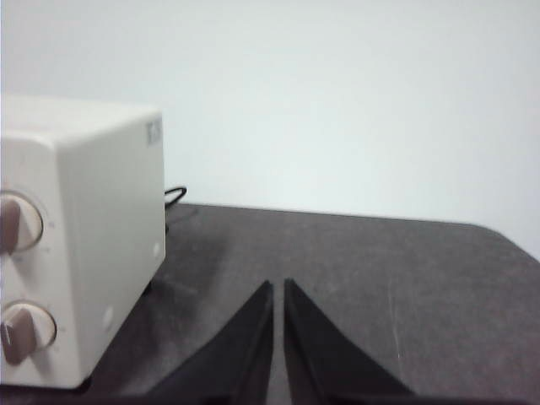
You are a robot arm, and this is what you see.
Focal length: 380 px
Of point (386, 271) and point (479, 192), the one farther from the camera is point (479, 192).
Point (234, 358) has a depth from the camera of 77 mm.
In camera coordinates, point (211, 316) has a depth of 404 mm.
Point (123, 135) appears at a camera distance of 304 mm.
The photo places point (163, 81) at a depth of 659 mm.
